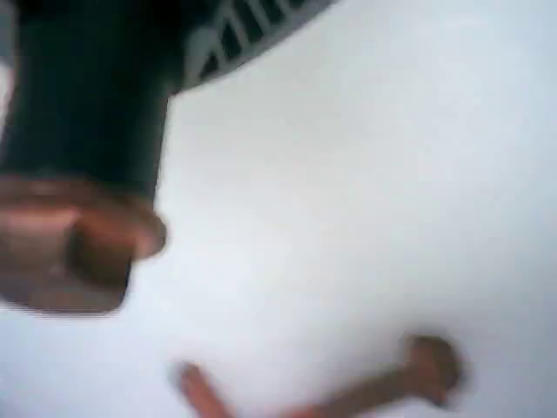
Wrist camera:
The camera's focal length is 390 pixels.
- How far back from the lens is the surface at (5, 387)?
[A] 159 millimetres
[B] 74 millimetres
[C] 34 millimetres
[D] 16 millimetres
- [A] 159 millimetres
